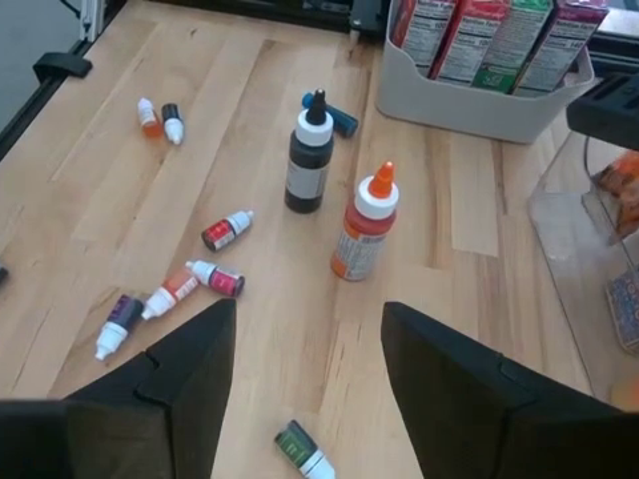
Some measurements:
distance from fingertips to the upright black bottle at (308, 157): 24.2 centimeters
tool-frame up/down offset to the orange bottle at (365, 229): Down by 4.1 centimeters
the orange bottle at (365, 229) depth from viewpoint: 29.8 centimeters
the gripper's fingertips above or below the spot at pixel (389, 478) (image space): Above
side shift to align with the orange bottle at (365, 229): Right by 5.0 centimeters
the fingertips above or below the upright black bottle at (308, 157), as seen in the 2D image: Below
